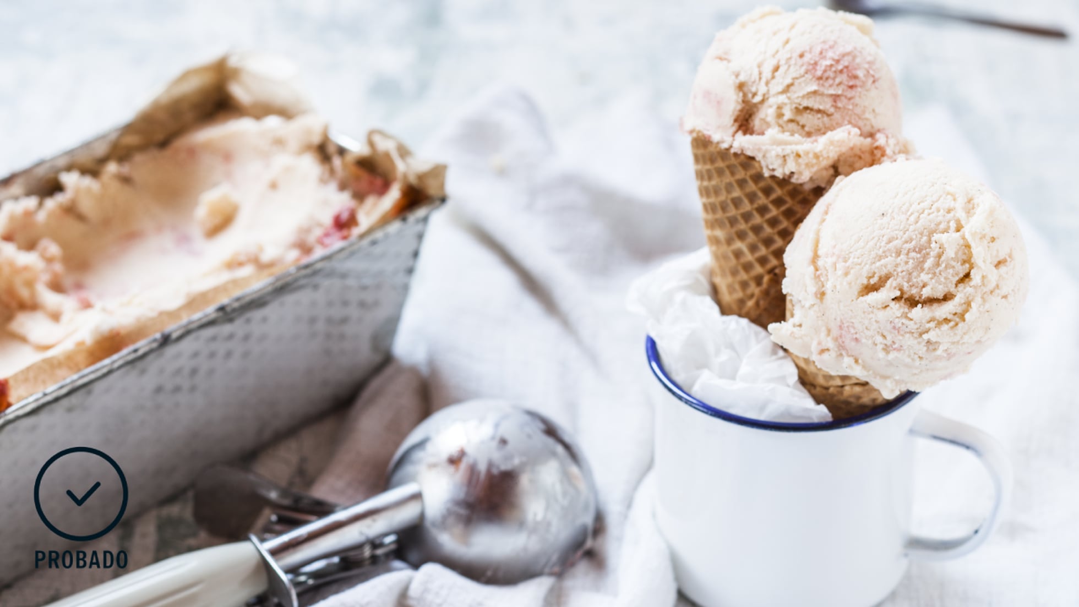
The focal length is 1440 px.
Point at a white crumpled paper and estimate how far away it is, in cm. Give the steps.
Pixel: (718, 347)
Endpoints: (642, 276), (826, 421)
Size in pixels = √((826 − 642)² + (421 − 276)²) = 234 px
Physical size ≈ 7.1 cm
Depth = focal length × physical size ÷ size in pixels = 1440 × 7.1 ÷ 234 = 43.7 cm
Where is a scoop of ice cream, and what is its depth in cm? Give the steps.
Pixel: (902, 276)
Endpoints: (773, 339), (1014, 222)
Size in pixels = √((1014 − 773)² + (339 − 222)²) = 268 px
Physical size ≈ 7.2 cm
Depth = focal length × physical size ÷ size in pixels = 1440 × 7.2 ÷ 268 = 38.7 cm
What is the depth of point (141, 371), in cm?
48.6
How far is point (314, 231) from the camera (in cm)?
56.4
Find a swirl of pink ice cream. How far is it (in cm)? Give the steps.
Pixel: (799, 94)
Endpoints: (697, 72), (900, 115)
Size in pixels = √((900 − 697)² + (115 − 72)²) = 208 px
Physical size ≈ 6.0 cm
Depth = focal length × physical size ÷ size in pixels = 1440 × 6.0 ÷ 208 = 41.5 cm
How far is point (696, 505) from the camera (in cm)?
45.7
